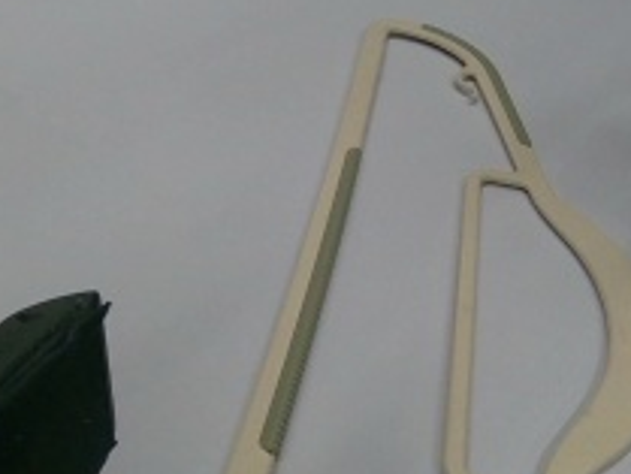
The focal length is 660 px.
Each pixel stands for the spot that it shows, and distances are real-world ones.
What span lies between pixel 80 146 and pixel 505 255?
17.8 centimetres

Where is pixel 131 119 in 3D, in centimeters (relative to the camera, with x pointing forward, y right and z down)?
(29.4, -8.1, -5.1)

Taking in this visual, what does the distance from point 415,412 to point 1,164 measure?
0.189 meters

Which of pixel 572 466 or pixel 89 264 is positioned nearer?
pixel 572 466

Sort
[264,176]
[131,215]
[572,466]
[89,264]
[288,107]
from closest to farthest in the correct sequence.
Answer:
1. [572,466]
2. [89,264]
3. [131,215]
4. [264,176]
5. [288,107]

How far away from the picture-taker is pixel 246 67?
13.24 inches

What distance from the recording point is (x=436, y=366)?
201mm

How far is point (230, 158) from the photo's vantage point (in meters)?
0.277

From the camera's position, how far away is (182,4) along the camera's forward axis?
387mm

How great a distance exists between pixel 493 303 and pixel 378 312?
0.041m

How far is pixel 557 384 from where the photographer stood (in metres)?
0.199

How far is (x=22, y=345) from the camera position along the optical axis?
0.252ft

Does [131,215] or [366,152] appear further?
[366,152]

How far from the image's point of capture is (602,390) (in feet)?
0.640

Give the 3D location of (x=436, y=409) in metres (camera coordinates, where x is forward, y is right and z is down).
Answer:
(0.190, 0.036, 0.051)

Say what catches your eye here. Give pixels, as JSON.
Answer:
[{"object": "hanger", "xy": [611, 330]}]

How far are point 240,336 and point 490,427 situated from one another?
3.19 inches

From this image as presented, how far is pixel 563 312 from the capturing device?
22.2 cm
